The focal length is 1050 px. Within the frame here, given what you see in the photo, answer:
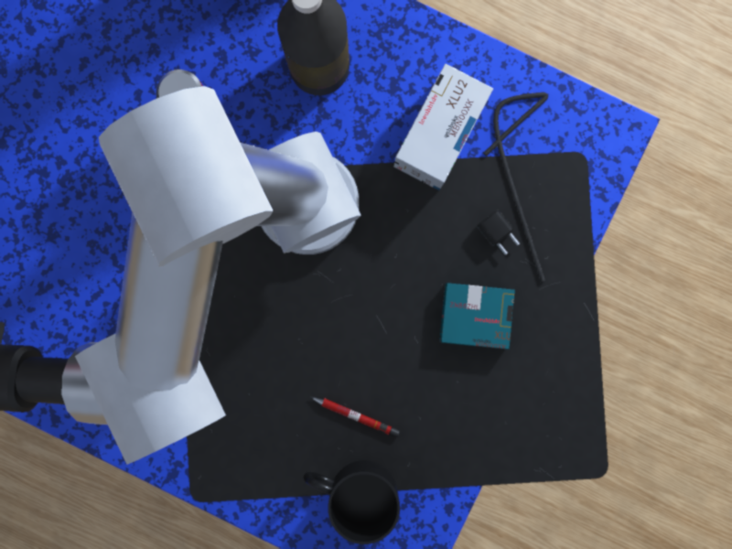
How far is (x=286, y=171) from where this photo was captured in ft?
3.215

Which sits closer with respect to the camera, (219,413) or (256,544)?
(219,413)

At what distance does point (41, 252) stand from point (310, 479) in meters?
0.444

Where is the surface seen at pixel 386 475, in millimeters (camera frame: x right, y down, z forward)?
(25, 239, 1246)

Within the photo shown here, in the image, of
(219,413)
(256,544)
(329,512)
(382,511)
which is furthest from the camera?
(256,544)

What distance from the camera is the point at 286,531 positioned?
1.300 metres

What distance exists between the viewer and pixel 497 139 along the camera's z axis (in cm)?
131.2

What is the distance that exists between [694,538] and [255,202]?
63.41 inches

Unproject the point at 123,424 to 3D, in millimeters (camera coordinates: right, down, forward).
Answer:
(-207, 128, 895)

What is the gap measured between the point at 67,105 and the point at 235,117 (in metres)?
0.213

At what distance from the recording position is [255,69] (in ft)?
4.335

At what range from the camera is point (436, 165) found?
1.236 m

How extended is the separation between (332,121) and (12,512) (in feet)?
3.998

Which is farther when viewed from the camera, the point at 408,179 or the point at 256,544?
the point at 256,544

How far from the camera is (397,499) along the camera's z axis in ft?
3.969

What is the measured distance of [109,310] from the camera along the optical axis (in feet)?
4.298

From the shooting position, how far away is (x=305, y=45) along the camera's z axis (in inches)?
43.78

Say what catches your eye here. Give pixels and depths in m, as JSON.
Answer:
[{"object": "bottle", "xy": [315, 44], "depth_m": 1.110}, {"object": "pen", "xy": [357, 416], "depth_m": 1.295}]
